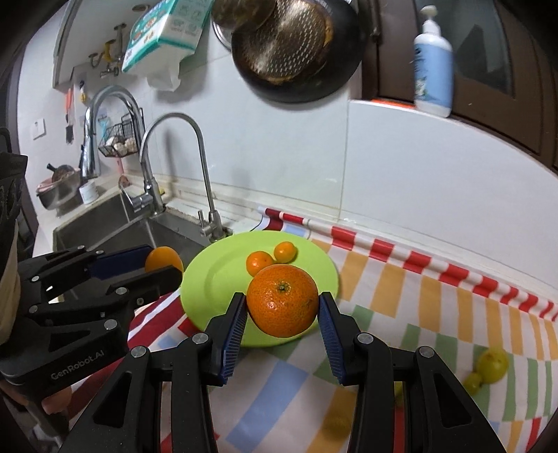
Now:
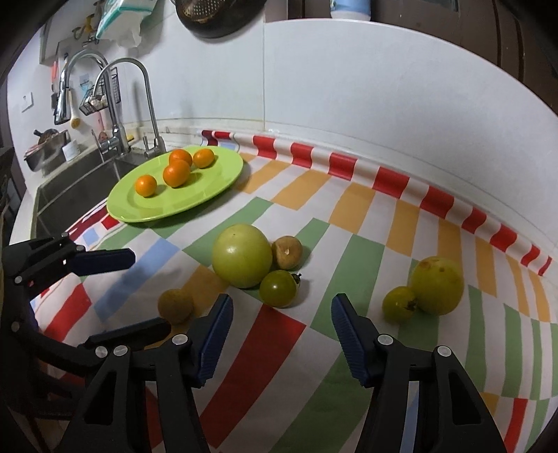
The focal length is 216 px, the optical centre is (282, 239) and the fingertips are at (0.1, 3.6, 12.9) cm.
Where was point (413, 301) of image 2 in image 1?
[481, 382]
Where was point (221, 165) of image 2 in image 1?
[307, 261]
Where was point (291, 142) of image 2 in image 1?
[372, 238]
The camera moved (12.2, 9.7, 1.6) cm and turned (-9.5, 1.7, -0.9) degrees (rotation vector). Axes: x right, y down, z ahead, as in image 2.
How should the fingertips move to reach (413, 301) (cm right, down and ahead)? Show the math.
Same point in image 1: (481, 382)
Lens distortion: too large to triangulate
Depth by eye ≈ 13.3 cm
Right of the camera ≈ 9.7 cm
Down from the camera ≈ 4.6 cm
From the fingertips = (right, down, depth) − fingertips = (9.7, 4.6, 13.3) − (0.1, 3.6, 12.9) = (9.6, 1.0, 0.4) cm
If I closed now, would that point be between the fingertips? no
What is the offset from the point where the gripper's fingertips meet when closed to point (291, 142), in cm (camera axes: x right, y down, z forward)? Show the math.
Same point in image 1: (372, 238)
Lens distortion: too large to triangulate
Depth by eye ≈ 30.9 cm
Right of the camera ≈ 1.4 cm
Down from the camera ≈ -15.1 cm
From the fingertips = (right, down, depth) − fingertips = (1.4, -15.1, 30.9) − (0.1, 3.6, 12.9) = (1.3, -18.7, 18.0) cm
If I closed now, would that point be between the fingertips? no
